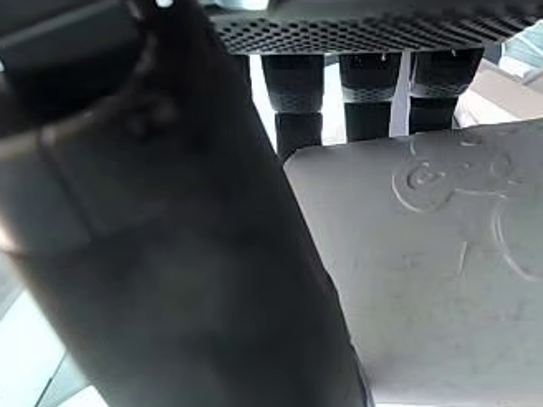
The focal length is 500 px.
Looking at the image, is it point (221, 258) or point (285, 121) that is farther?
point (285, 121)

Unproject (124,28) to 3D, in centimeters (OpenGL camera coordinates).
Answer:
(-1.4, 1.7, -4.9)

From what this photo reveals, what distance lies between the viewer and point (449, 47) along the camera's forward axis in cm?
8.7

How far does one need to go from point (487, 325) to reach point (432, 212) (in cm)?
2.5

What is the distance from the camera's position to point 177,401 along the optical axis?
0.063 m

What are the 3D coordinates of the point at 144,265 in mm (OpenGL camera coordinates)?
(-14, -7, -55)

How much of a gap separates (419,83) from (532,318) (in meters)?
0.066

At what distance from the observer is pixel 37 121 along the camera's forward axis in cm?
5.1

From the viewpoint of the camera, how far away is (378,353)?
0.096 meters

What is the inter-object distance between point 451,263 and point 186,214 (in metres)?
0.060

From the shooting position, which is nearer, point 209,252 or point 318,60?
point 209,252

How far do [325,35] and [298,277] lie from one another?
40 mm

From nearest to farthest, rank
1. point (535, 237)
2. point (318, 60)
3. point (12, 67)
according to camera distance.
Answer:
point (12, 67)
point (535, 237)
point (318, 60)

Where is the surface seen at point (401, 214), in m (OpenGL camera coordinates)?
(0.027, -0.002, -0.104)

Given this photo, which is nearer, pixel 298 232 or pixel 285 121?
pixel 298 232

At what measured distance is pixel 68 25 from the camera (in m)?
0.050

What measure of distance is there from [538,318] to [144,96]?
7.7cm

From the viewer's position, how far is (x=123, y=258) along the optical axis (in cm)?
5.5

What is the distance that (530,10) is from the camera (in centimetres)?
6.0

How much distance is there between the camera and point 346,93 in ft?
0.451

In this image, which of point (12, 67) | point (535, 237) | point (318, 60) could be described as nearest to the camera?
point (12, 67)

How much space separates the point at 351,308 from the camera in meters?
0.100

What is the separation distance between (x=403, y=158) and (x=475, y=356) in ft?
0.151
